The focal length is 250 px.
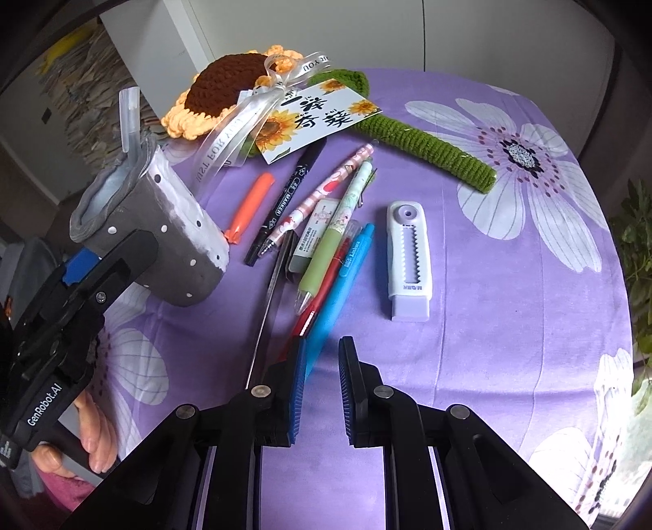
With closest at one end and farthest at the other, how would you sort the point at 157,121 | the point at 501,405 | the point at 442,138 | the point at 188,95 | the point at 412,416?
the point at 412,416 → the point at 501,405 → the point at 442,138 → the point at 188,95 → the point at 157,121

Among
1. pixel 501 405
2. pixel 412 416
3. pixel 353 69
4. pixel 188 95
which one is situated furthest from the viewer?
pixel 353 69

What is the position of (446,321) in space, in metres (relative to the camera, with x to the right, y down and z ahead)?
(0.069, 0.024, 0.129)

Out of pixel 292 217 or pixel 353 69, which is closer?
pixel 292 217

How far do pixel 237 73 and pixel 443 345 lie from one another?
0.34 metres

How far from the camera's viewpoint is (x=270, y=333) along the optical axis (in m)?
0.14

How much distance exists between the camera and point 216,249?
0.15m

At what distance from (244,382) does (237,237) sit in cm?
10.1

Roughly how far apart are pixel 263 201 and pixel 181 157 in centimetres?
18.3

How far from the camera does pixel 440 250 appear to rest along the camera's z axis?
5.82 inches

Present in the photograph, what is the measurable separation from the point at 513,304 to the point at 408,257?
7.7 centimetres

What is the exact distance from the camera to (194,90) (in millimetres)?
219

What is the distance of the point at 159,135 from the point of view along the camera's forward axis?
28.34 inches

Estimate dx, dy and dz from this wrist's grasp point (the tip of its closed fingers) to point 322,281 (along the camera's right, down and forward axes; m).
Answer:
(-0.002, -0.035, 0.012)

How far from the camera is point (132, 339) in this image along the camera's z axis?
0.16m

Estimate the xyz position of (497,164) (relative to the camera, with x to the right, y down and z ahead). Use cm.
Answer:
(15.9, -10.5, 17.2)

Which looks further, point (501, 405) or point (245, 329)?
point (245, 329)

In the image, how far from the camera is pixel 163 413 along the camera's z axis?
13.1 cm

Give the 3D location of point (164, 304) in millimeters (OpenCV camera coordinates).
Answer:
(-124, 20, 166)

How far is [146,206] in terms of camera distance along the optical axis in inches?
3.63

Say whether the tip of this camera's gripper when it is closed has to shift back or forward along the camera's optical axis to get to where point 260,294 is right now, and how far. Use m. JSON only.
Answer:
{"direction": "forward", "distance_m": 0.027}

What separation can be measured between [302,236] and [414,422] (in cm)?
12.6

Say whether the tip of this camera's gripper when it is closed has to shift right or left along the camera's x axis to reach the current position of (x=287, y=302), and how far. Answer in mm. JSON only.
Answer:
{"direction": "left", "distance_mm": 23}

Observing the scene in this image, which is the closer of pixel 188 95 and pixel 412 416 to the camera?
pixel 412 416

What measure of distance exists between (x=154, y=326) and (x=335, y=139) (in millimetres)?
225

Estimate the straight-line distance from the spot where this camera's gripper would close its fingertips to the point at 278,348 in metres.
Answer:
0.03

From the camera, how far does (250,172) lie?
210mm
